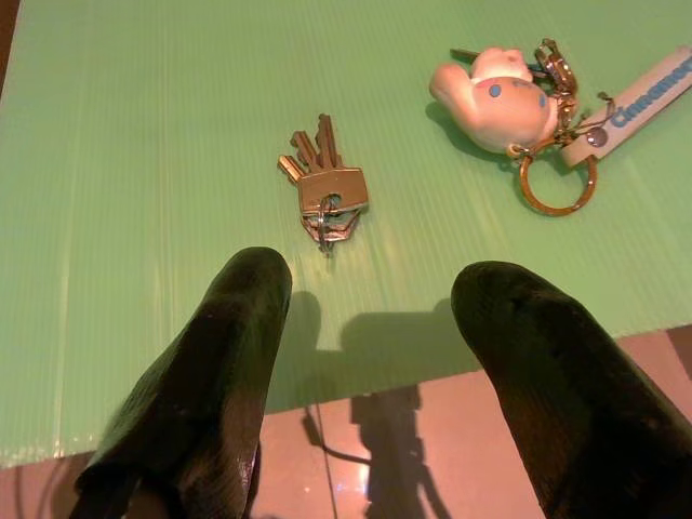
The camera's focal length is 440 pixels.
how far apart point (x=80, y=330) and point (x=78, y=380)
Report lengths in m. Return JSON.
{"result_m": 0.019}
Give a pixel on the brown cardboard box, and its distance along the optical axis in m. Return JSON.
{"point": null, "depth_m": null}
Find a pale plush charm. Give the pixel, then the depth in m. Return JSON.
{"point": [490, 83], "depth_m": 0.164}
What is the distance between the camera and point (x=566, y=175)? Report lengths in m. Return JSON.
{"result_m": 0.176}
